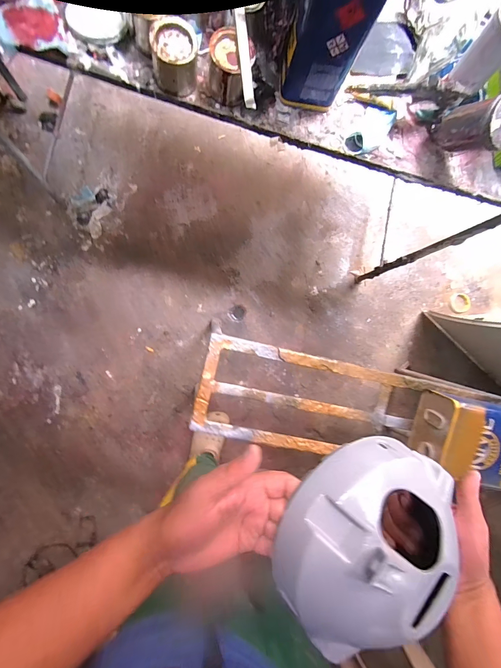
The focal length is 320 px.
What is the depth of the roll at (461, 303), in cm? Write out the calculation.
Edge pixels: (448, 303), (471, 303)
Actual size ≈ 10.0 cm
Size in the image = 471 − 448 = 23 px
Depth = focal length × actual size ÷ size in the image = 320 × 10.0 ÷ 23 = 139.1 cm
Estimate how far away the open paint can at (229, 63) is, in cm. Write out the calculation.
Edge pixels: (232, 27), (231, 107)
Actual size ≈ 13.8 cm
Size in the image = √((232 − 231)² + (107 − 27)²) = 80 px
Depth = focal length × actual size ÷ size in the image = 320 × 13.8 ÷ 80 = 55.2 cm
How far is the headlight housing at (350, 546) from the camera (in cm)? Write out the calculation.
Edge pixels: (367, 436), (367, 649)
Actual size ≈ 18.5 cm
Size in the image = 649 − 436 = 213 px
Depth = focal length × actual size ÷ size in the image = 320 × 18.5 ÷ 213 = 27.8 cm
